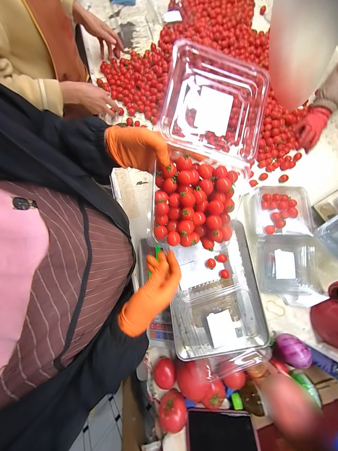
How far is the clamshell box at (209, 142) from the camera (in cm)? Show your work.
Edge pixels: (222, 54), (186, 247)
Physical size: about 34.7 cm
Apparent size = sqrt((222 - 186)^2 + (247 - 54)^2) = 196 px
Focal length: about 160 px
Depth = focal length * physical size / apparent size = 160 * 34.7 / 196 = 28.3 cm
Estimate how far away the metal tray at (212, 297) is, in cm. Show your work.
Edge pixels: (231, 221), (262, 348)
Physical size: about 34.6 cm
Apparent size = sqrt((262 - 231)^2 + (348 - 221)^2) = 131 px
Depth = focal length * physical size / apparent size = 160 * 34.6 / 131 = 42.3 cm
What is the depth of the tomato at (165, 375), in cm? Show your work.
Edge pixels: (164, 357), (164, 390)
Physical size: about 9.3 cm
Apparent size = 390 - 357 = 33 px
Depth = focal length * physical size / apparent size = 160 * 9.3 / 33 = 45.1 cm
